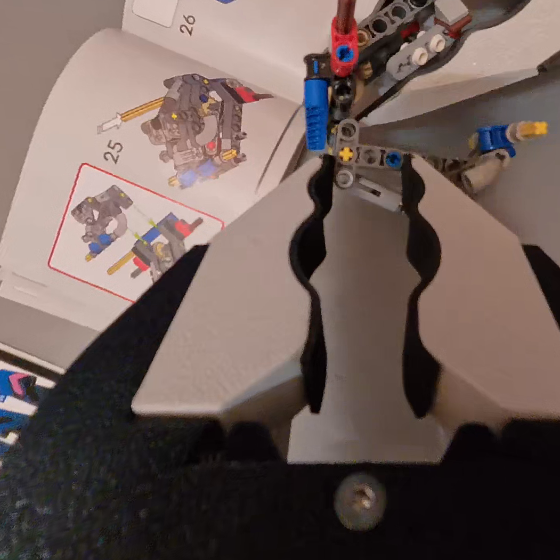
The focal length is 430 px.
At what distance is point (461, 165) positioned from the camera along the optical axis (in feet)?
0.462

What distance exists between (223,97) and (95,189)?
6.9cm

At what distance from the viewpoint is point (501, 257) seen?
0.085 metres

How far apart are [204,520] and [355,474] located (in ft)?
0.058

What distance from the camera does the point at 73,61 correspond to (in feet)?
0.637

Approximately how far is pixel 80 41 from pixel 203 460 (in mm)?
223

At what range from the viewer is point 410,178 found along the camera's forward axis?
0.115 meters

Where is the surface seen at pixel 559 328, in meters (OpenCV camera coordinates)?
(0.050, 0.009, 0.071)

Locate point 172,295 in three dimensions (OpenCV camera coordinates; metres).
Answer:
(-0.019, 0.002, 0.090)

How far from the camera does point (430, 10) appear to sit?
125 millimetres

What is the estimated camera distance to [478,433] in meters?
0.060

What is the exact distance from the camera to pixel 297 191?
113 mm

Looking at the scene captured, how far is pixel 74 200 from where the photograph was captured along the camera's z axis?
0.208 m

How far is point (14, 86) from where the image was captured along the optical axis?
0.221 m

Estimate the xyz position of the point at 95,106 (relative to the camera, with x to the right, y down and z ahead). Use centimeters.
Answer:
(-7.7, -7.7, 19.5)
